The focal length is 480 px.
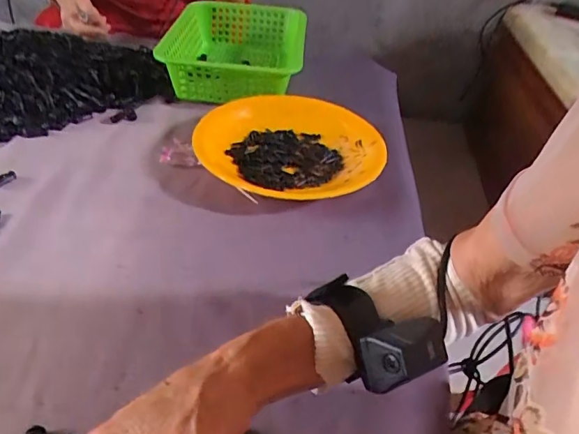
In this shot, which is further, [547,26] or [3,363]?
[547,26]

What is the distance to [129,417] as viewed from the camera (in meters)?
0.231

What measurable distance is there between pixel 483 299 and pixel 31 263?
415 millimetres

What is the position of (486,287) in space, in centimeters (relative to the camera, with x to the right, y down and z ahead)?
(14.1, 5.1, 34.3)

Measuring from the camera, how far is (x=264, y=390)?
27.5 centimetres

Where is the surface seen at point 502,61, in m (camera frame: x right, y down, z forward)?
(0.723, -0.529, 1.624)

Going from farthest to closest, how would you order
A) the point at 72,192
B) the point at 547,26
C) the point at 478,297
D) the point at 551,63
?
the point at 547,26 > the point at 551,63 > the point at 72,192 > the point at 478,297

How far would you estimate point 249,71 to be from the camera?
706 millimetres

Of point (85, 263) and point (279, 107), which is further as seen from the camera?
point (279, 107)

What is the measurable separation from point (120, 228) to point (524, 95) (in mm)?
1547

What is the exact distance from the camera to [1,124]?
24.89 inches

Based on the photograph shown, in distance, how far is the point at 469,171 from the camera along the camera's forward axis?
1865 millimetres

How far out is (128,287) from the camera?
455mm

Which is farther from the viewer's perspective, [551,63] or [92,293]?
[551,63]

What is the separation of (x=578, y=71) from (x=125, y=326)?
1.249m

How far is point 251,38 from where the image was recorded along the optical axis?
0.927m

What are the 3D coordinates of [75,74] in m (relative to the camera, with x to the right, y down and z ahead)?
(-0.316, -0.211, 0.707)

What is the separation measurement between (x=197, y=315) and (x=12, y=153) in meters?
0.354

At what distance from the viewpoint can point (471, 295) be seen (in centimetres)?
35.1

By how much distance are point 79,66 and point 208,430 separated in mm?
642

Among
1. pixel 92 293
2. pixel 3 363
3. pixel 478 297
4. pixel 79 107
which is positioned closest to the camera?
pixel 478 297

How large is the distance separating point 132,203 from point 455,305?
1.150ft

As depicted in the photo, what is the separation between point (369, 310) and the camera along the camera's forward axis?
322 mm
